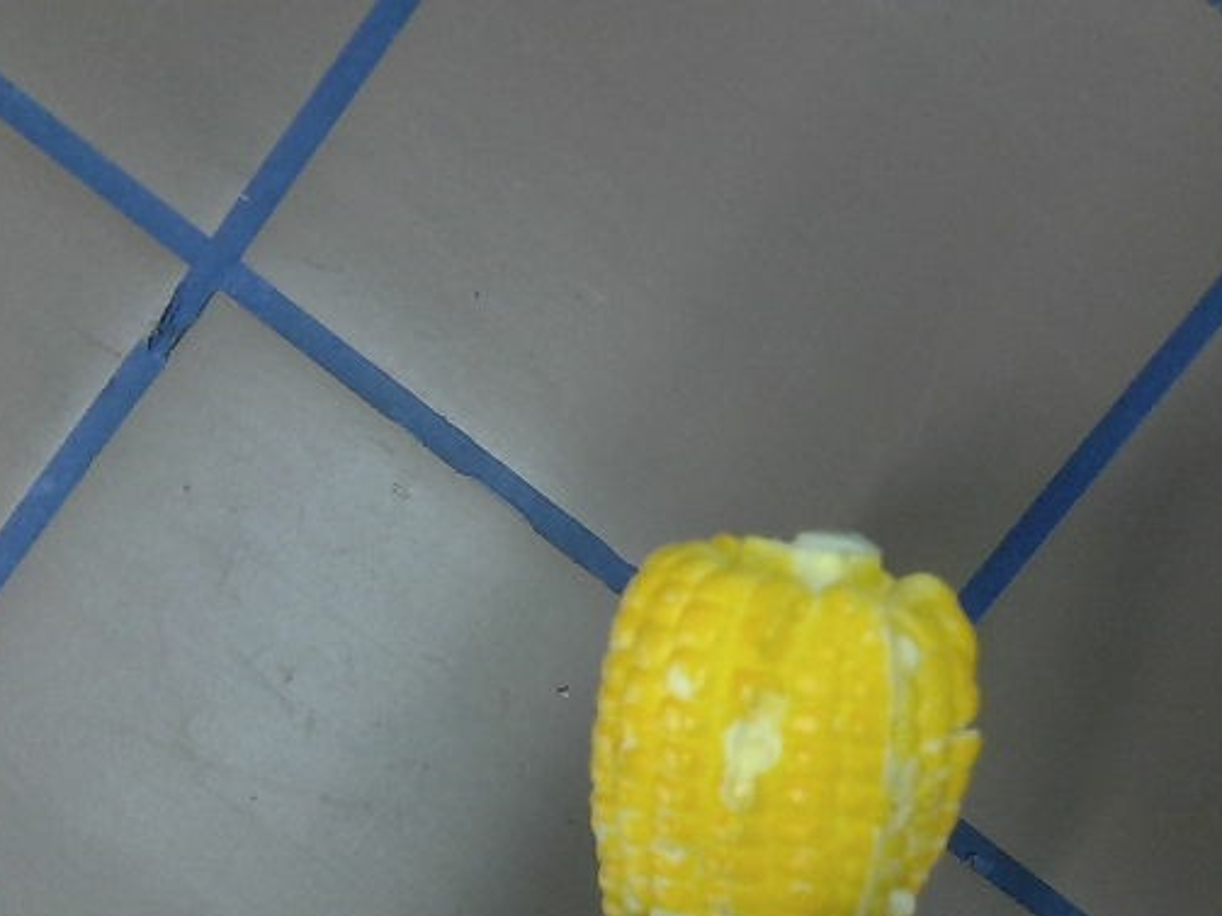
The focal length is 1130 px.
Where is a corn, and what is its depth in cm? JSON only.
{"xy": [788, 747], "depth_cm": 12.7}
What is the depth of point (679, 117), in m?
0.32
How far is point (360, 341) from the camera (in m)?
0.33
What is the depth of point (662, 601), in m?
0.14
